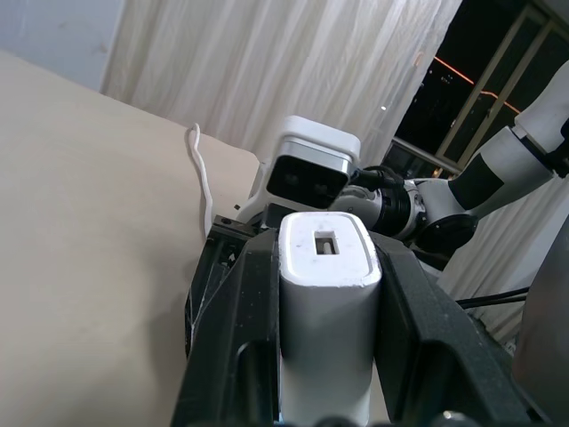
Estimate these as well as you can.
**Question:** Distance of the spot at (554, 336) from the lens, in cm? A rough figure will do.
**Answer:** 26

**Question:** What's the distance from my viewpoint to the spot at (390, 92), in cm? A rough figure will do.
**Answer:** 163

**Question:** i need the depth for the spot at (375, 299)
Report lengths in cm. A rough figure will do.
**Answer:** 8

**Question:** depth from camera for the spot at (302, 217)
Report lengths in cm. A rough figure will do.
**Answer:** 10

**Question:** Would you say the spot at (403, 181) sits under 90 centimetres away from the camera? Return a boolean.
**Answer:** True

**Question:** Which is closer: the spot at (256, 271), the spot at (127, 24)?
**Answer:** spot at (256, 271)

